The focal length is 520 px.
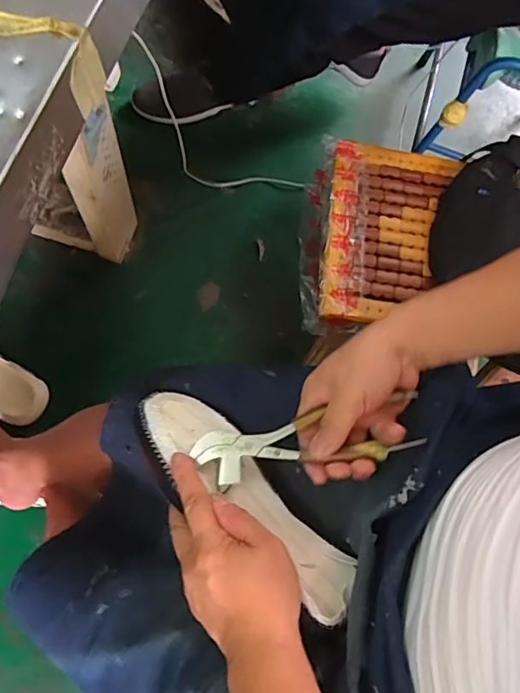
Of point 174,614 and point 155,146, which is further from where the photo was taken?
point 155,146

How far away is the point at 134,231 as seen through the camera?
3.217 ft

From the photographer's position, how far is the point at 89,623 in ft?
1.485

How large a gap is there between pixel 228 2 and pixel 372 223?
0.637 meters

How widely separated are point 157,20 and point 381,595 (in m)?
1.275

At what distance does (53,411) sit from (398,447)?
0.705 m

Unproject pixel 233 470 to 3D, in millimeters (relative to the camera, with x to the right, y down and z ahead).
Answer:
(-22, 100, 426)

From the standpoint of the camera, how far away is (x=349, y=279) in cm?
59.7

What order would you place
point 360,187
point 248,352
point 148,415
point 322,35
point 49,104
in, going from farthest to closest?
point 248,352
point 322,35
point 360,187
point 148,415
point 49,104

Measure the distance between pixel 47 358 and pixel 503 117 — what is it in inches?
43.82

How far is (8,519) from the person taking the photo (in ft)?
2.921

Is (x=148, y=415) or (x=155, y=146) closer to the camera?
(x=148, y=415)

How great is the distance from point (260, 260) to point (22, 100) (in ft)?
2.392

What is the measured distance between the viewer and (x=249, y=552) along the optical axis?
0.383 metres

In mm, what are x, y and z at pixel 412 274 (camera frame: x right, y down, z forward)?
(179, -86, 608)

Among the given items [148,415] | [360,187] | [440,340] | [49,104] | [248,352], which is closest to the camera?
[49,104]

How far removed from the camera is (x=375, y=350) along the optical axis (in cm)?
42.1

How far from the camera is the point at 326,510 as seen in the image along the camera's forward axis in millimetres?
463

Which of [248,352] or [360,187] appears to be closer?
[360,187]

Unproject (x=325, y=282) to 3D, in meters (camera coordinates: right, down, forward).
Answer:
(0.075, -0.075, 0.597)

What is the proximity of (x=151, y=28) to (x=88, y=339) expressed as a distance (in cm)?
75.6

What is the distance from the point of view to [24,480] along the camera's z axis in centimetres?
74.2

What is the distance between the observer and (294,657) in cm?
36.0
